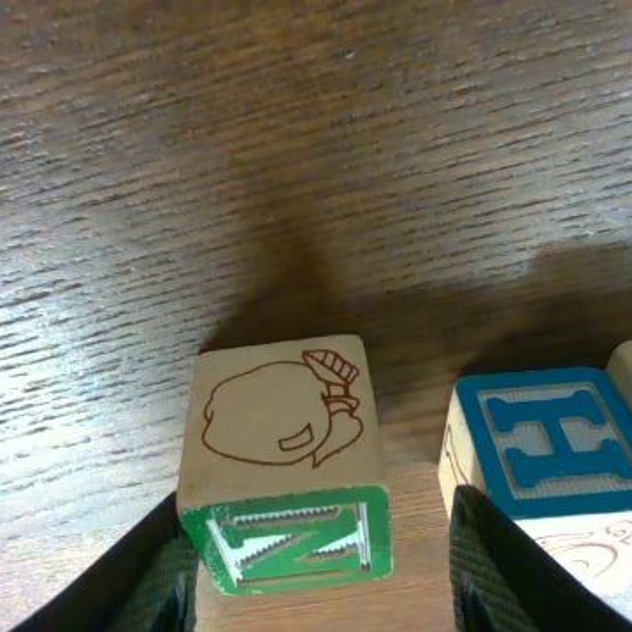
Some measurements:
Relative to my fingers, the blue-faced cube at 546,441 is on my right.
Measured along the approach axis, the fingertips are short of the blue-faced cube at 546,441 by 0.6cm.
